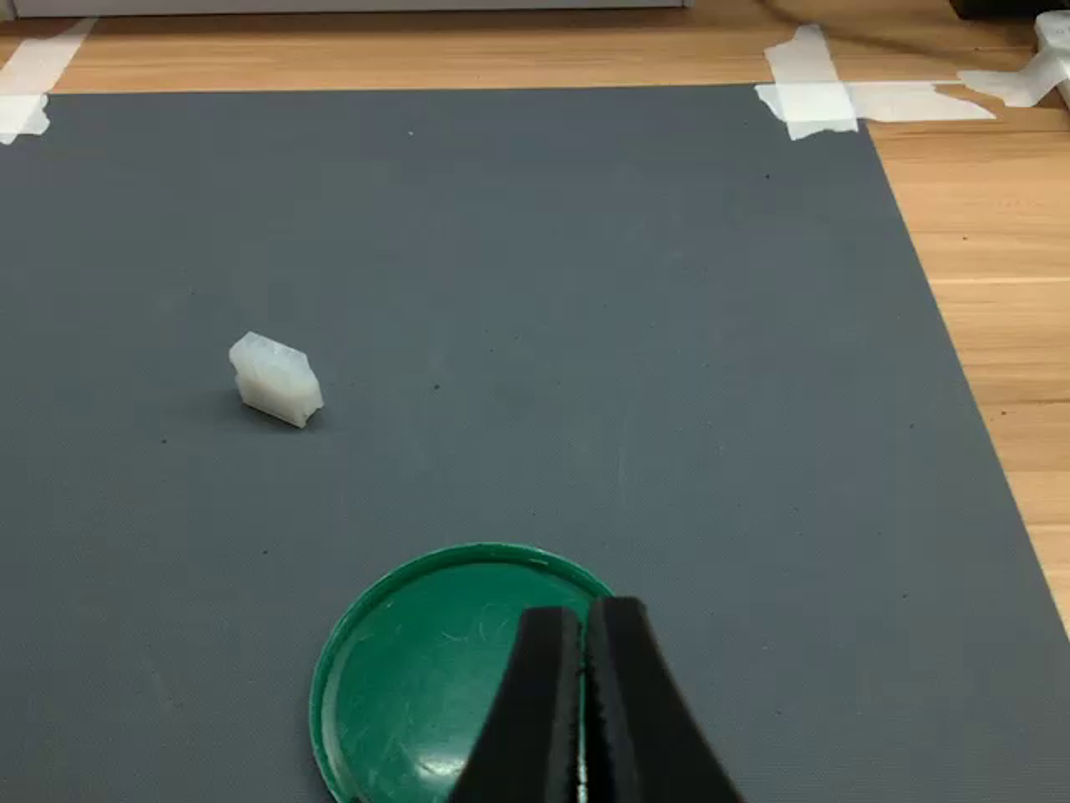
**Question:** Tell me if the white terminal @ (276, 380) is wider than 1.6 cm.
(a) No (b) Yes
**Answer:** b

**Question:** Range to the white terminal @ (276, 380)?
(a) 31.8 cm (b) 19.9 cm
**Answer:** a

